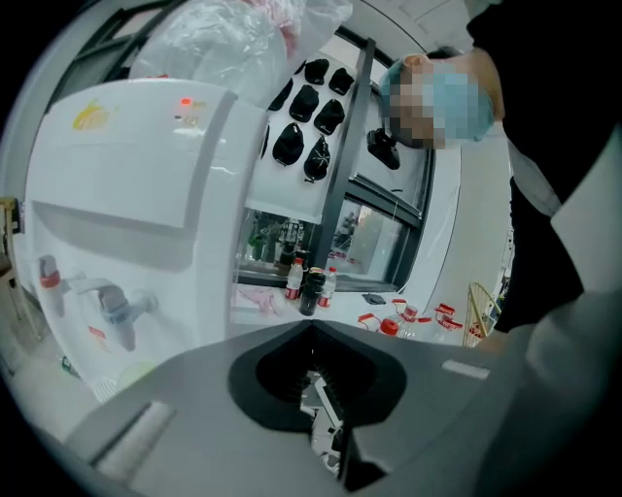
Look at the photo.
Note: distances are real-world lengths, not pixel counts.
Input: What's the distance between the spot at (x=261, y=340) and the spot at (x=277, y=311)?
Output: ~564 mm
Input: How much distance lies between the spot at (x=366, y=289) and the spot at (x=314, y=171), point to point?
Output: ~887 mm
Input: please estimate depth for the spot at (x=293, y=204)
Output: ~771 mm
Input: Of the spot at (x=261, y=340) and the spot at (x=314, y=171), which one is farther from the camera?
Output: The spot at (x=314, y=171)
